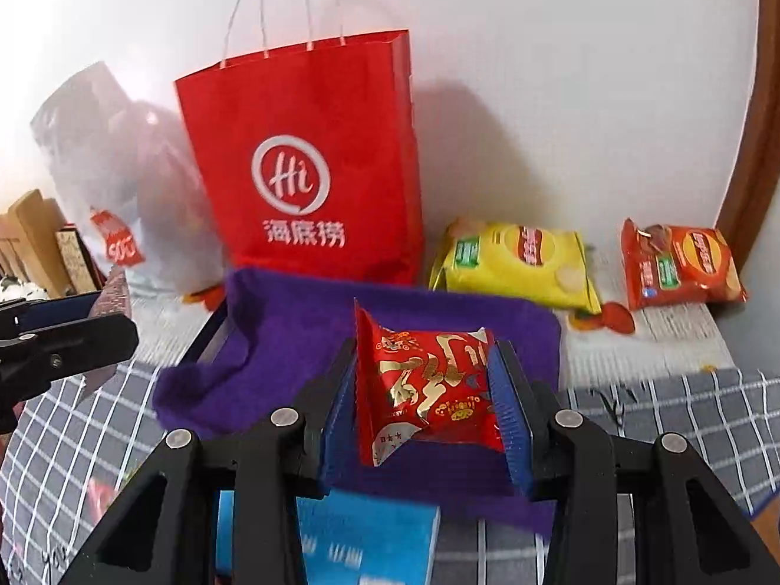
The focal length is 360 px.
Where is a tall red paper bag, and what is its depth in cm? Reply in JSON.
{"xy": [303, 141], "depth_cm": 29.7}
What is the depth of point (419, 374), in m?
0.114
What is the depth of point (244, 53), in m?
0.342
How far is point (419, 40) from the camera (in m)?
0.335
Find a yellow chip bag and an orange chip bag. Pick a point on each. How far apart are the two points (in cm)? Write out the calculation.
Yellow chip bag: at (539, 266), depth ≈ 38.3 cm
Orange chip bag: at (670, 263), depth ≈ 37.2 cm
Difference across the image ≈ 17.6 cm
Depth difference = 38.3 - 37.2 = 1.1 cm
Total distance = sqrt(difference across the image^2 + depth difference^2) = sqrt(17.6^2 + 1.1^2) = 17.6 cm
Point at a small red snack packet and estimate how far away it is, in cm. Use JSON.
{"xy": [421, 385], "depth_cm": 11.2}
